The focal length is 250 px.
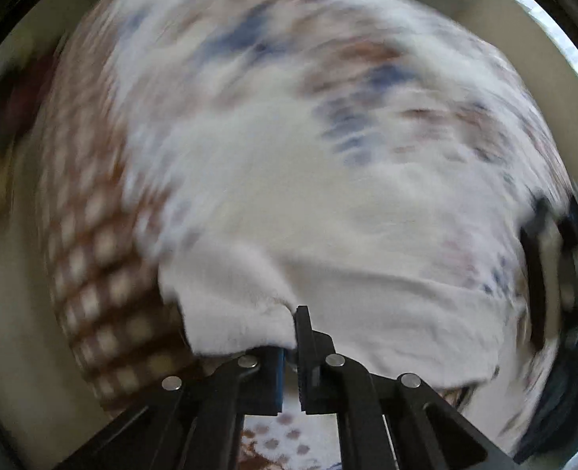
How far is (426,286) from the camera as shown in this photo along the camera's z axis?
18.7 cm

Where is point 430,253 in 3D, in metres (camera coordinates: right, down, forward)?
(0.132, 0.016, 0.200)

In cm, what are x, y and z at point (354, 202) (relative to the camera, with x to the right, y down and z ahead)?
(5.1, -2.5, 18.3)

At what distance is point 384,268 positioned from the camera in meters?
0.179

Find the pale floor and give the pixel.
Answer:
(3,336)

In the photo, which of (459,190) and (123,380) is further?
(459,190)

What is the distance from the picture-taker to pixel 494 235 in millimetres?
258

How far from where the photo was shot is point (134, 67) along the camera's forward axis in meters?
0.154

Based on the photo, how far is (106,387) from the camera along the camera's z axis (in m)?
0.120

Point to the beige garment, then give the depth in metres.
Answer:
(385,313), 0.172 metres

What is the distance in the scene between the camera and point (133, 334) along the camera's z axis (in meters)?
0.129

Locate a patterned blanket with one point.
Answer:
(245, 130)

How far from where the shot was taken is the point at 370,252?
0.590ft

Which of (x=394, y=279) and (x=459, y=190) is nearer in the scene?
(x=394, y=279)

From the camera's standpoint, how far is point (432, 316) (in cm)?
18.3

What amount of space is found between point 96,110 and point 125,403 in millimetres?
242

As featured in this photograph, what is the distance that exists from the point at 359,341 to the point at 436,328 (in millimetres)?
86

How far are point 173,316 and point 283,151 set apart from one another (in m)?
0.138

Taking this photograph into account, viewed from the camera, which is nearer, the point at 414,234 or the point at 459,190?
the point at 414,234

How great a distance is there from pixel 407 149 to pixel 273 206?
0.162 m
